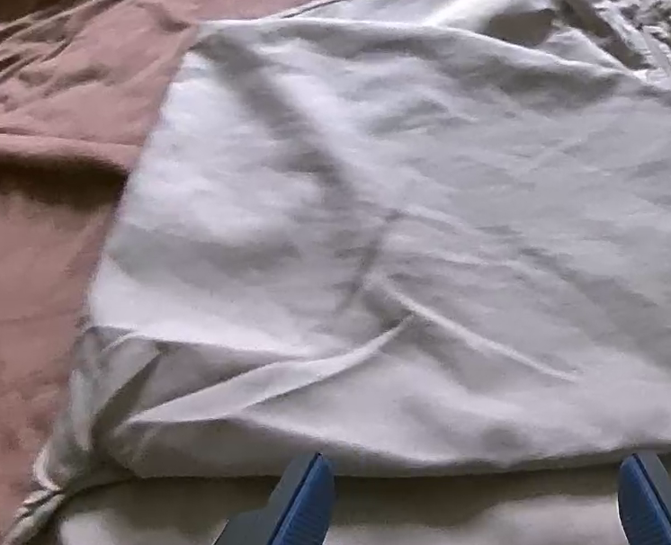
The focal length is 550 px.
Query: Tell me the distance from the camera to the surface at (496, 399). (Unit: centimeters)
Result: 17.6 centimetres
Query: Tell me the distance from the camera to the surface at (308, 490). (Unit: centimeters)
Result: 10.2 centimetres
Query: Tell me the distance from the camera to the surface at (276, 95). (Unit: centimeters)
Result: 27.9 centimetres
Query: Tell me the distance from the camera to the surface at (181, 274). (Unit: centimeters)
Result: 21.0 centimetres
